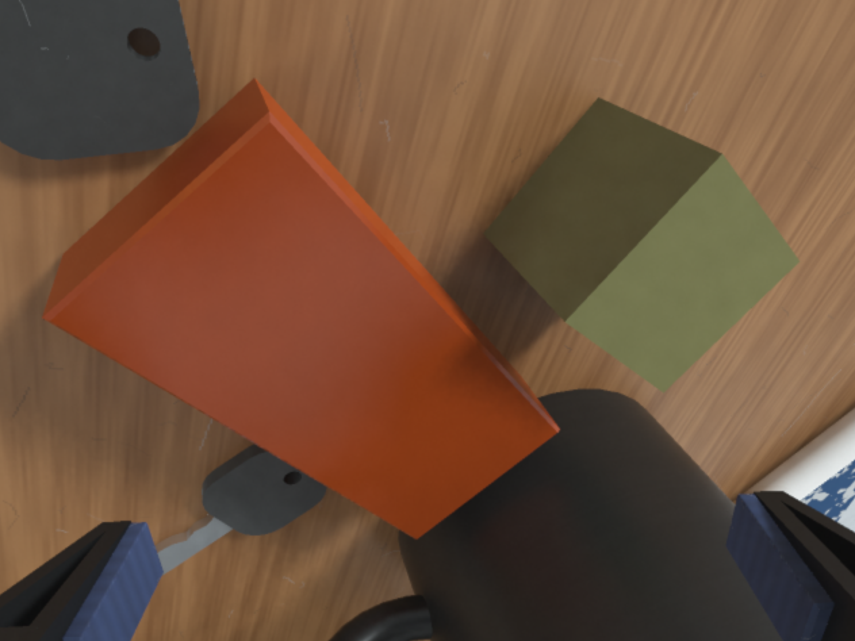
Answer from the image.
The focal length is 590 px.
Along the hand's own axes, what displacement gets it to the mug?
1.1 inches right, 1.1 inches down, 0.6 inches forward

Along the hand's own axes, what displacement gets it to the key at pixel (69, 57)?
1.9 inches left, 2.4 inches up, 0.8 inches forward

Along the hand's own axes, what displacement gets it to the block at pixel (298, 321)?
0.8 inches left, 1.0 inches up, 0.7 inches forward

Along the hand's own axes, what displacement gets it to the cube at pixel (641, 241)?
1.2 inches right, 1.4 inches up, 0.8 inches forward

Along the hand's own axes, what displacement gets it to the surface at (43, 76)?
2.0 inches left, 2.3 inches up, 0.8 inches forward

